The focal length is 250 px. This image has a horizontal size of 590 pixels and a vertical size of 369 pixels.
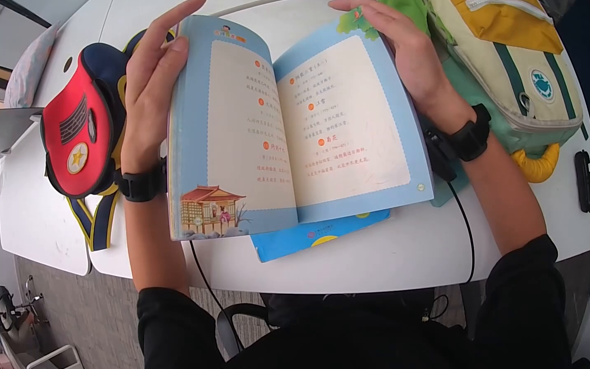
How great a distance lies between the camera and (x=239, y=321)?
114.5 cm

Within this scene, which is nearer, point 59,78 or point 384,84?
point 384,84

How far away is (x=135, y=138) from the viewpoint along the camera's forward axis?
193 millimetres

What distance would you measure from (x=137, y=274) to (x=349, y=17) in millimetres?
409

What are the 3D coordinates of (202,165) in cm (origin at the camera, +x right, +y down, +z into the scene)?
(-7.2, -1.5, 18.9)

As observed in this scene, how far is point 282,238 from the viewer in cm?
31.6

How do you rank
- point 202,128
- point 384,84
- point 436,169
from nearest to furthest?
point 202,128 → point 384,84 → point 436,169

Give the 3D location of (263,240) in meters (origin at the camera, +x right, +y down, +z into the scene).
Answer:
(-0.041, 0.073, 0.321)

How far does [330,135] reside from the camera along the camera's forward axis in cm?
26.0

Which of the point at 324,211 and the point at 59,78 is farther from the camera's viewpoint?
the point at 59,78

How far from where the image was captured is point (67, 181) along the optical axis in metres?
0.333

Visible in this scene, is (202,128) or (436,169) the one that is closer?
(202,128)

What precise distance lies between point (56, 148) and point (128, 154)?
0.341 m

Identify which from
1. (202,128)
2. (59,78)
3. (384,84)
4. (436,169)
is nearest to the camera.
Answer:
(202,128)

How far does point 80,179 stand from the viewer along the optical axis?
0.334m

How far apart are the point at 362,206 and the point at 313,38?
19.4 cm

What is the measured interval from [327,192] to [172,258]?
220 mm

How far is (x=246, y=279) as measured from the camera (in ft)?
1.158

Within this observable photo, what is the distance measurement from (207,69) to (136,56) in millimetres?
64

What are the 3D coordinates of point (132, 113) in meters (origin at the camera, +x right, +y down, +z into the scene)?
(-0.133, -0.063, 0.175)

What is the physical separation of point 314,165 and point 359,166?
0.168 feet

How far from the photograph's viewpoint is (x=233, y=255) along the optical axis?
35.8 centimetres

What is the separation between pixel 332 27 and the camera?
0.771 feet
